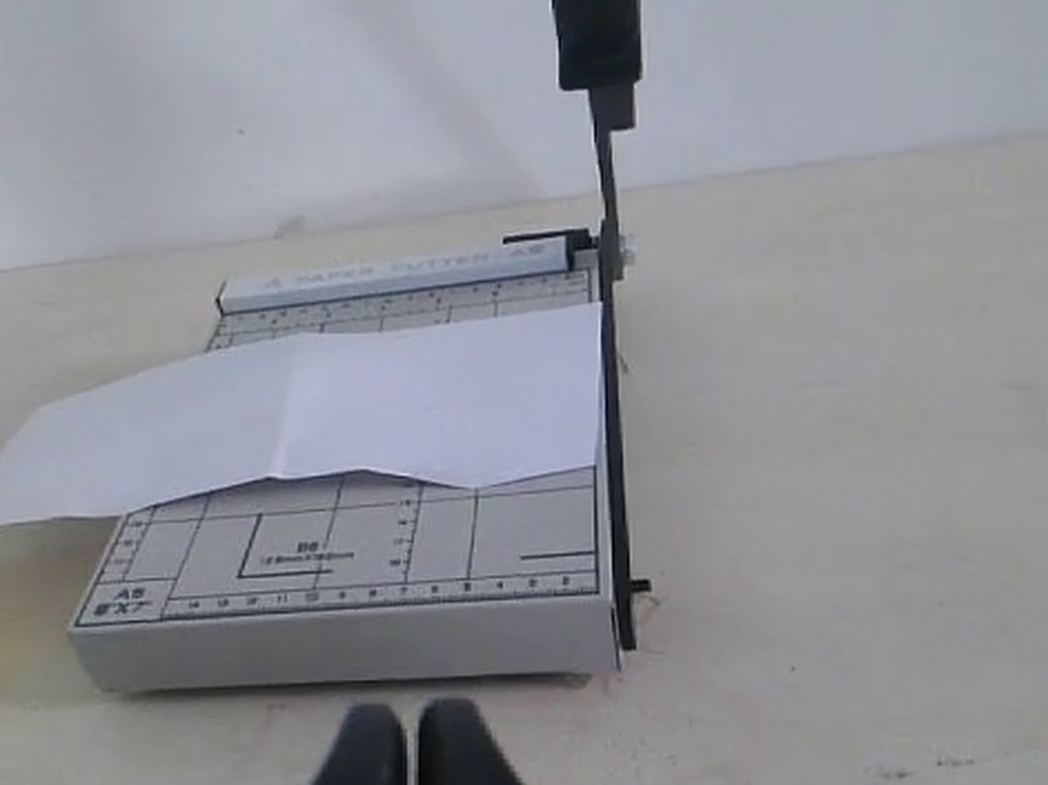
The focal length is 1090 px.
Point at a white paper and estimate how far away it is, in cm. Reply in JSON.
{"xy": [486, 401], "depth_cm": 40.8}
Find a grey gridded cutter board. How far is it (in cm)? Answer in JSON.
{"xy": [348, 577], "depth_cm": 34.9}
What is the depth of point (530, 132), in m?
0.599
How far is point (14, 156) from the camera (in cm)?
65.5
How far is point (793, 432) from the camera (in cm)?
41.7
